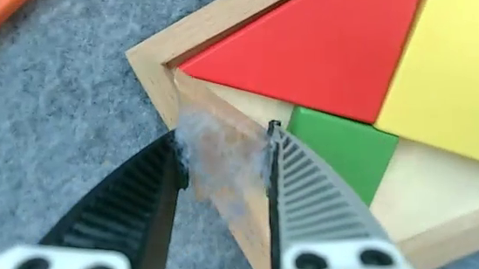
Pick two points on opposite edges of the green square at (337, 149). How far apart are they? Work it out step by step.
Real size ≈ 3.5 cm
Edge pixels: (287, 127), (385, 171)
Apparent size = √((385 - 287)² + (171 - 127)²) = 107 px
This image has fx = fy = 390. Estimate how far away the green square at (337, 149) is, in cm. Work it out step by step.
Depth = focal length · real size / apparent size = 390 · 3.5 / 107 = 12.8 cm
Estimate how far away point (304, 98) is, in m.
0.128
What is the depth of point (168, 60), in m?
0.129
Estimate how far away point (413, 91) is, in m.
0.125
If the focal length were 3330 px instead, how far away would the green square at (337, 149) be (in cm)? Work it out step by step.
Depth = focal length · real size / apparent size = 3330 · 3.5 / 107 = 108.9 cm
